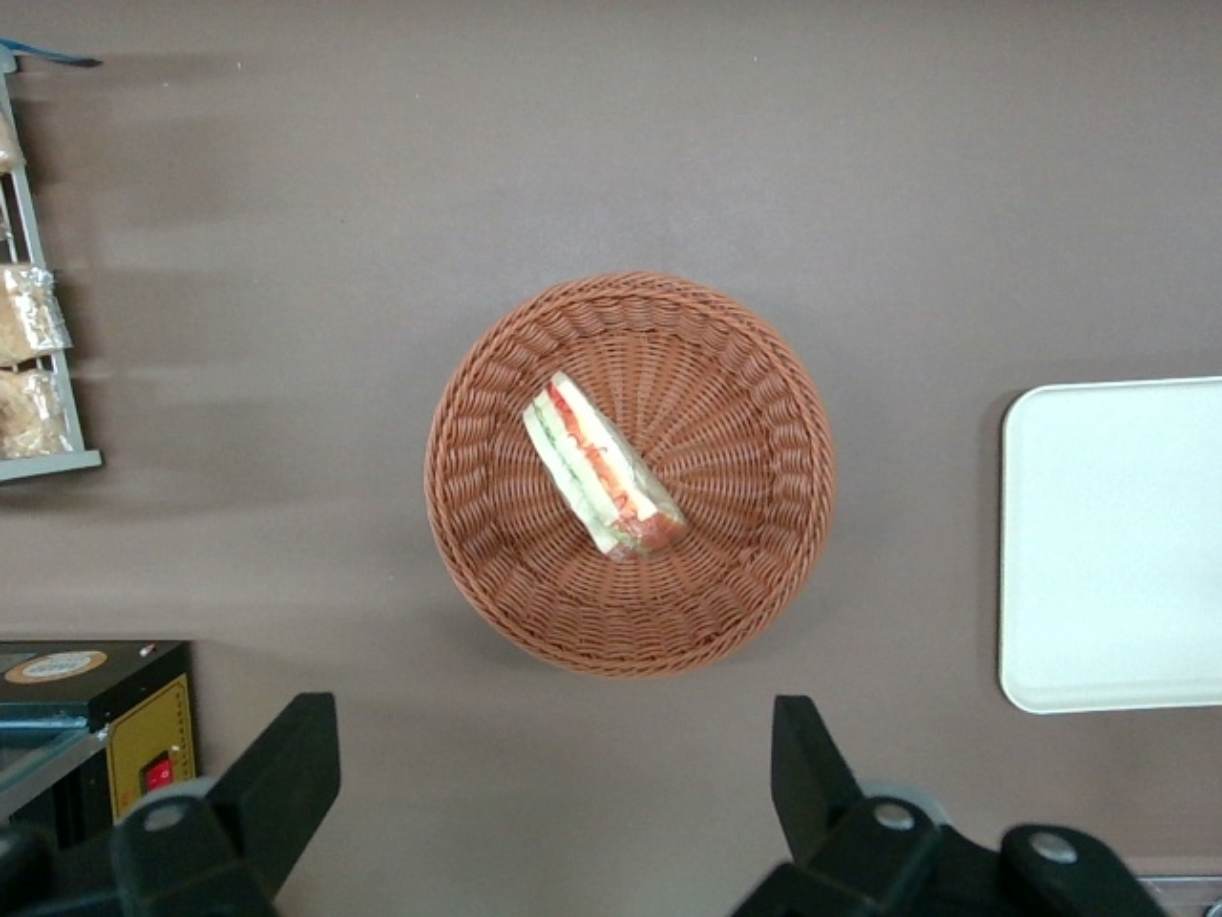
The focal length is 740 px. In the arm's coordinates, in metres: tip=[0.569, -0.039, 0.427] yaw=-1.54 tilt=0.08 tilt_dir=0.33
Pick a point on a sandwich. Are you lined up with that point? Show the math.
Sandwich: pixel (617, 497)
Spot straight below the gripper: (605, 506)
Gap right in the image ≈ 0.007 m
Gap up in the image ≈ 0.005 m
Image right, in the arm's axes = (cos(yaw), sin(yaw)) = (cos(-1.54), sin(-1.54)) = (0.031, -1.000)
Image up, in the arm's axes = (-sin(yaw), cos(yaw)) = (1.000, 0.031)
Move = gap right × image right + gap up × image up = 0.007 × (0.031, -1.000) + 0.005 × (1.000, 0.031) = (0.005, -0.007) m
Goal = tip + move = (0.569, -0.039) + (0.005, -0.007) = (0.574, -0.046) m
Length of the move = √(0.005² + (-0.007)²) = 0.009 m
Lined up (within 0.02 m)? 0.009 < 0.02, so yes
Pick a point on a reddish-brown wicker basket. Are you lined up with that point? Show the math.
Reddish-brown wicker basket: pixel (701, 386)
Spot straight below the gripper: (605, 506)
Gap right in the image ≈ 0.070 m
Gap up in the image ≈ 0.075 m
Image right, in the arm's axes = (cos(yaw), sin(yaw)) = (cos(-1.54), sin(-1.54)) = (0.031, -1.000)
Image up, in the arm's axes = (-sin(yaw), cos(yaw)) = (1.000, 0.031)
Move = gap right × image right + gap up × image up = 0.070 × (0.031, -1.000) + 0.075 × (1.000, 0.031) = (0.077, -0.068) m
Goal = tip + move = (0.569, -0.039) + (0.077, -0.068) = (0.646, -0.107) m
Length of the move = √(0.077² + (-0.068)²) = 0.103 m
Lined up (within 0.02 m)? 0.103 ≥ 0.02, so no
